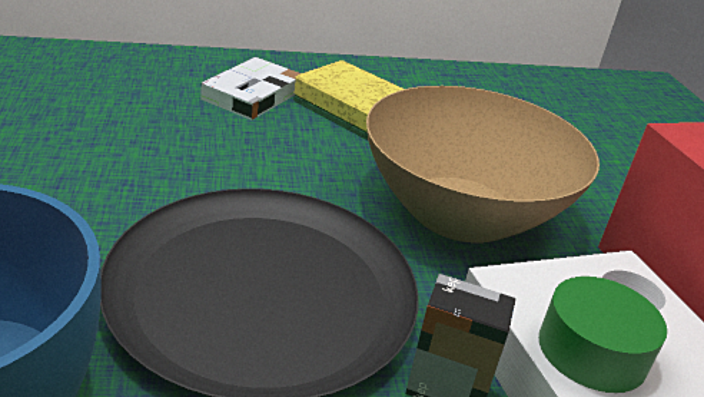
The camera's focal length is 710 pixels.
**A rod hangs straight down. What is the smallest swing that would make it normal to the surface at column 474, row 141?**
54 deg

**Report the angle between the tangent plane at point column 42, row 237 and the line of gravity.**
5 deg

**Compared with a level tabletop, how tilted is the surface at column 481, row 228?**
55 deg

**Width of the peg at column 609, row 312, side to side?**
5.1 centimeters

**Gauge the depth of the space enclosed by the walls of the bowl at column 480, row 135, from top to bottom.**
5.7 centimeters

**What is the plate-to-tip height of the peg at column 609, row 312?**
2.5 centimeters

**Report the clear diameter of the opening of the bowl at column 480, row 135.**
14.8 centimeters

